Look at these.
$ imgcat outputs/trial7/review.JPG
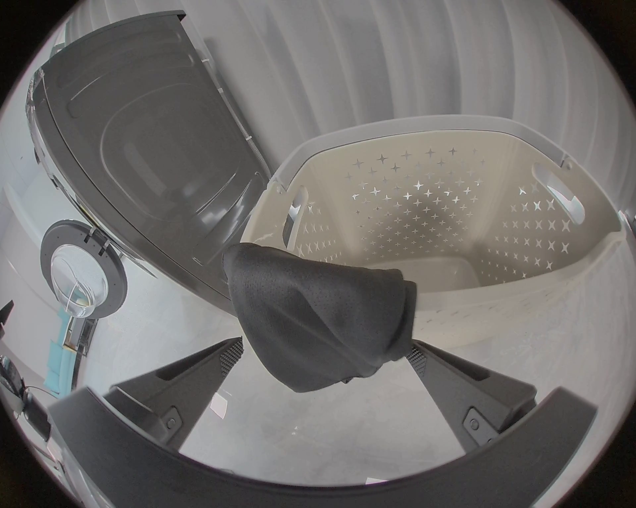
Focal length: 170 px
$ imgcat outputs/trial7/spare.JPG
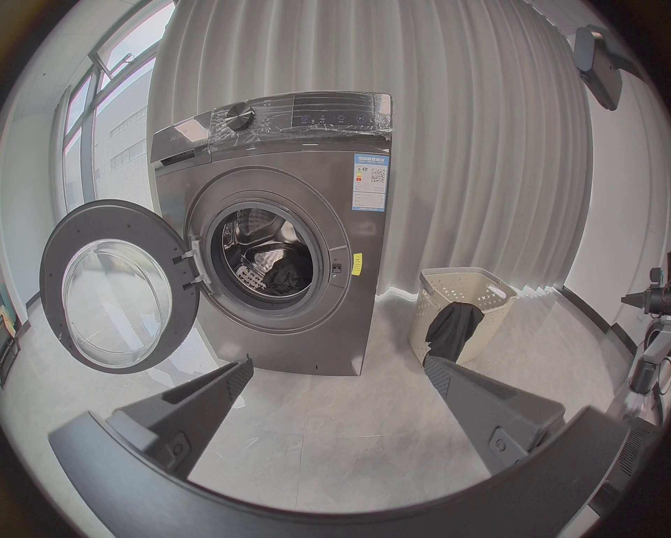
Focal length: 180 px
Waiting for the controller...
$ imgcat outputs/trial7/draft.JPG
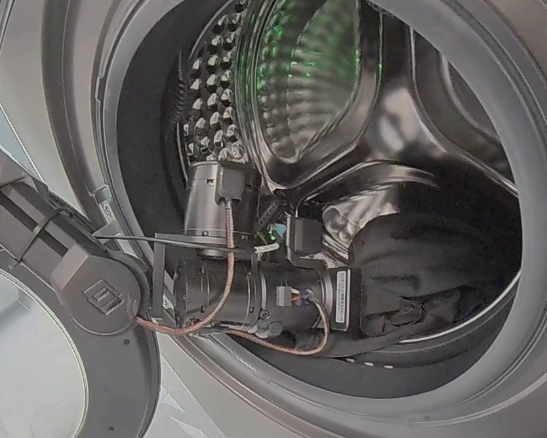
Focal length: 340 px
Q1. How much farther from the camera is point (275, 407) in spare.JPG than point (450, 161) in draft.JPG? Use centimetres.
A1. 12.4 cm

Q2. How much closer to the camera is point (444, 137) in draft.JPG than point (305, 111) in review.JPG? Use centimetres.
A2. 6.8 cm

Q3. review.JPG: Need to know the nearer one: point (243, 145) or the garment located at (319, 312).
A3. the garment located at (319, 312)

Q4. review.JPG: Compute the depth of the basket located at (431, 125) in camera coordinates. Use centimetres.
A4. ~18.9 cm

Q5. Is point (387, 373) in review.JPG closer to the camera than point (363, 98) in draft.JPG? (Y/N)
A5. Y

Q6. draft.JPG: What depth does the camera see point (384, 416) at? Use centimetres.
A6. ~22.3 cm

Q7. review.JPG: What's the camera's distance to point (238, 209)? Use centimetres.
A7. ~39.4 cm

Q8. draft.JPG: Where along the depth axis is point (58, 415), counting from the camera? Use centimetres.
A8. ~29.8 cm

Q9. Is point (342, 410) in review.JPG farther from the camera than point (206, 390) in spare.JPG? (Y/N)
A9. Y

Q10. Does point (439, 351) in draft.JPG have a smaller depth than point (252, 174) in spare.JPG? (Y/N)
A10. Y

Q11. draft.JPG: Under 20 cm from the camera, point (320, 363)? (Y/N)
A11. N

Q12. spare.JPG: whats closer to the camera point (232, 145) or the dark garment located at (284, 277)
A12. point (232, 145)

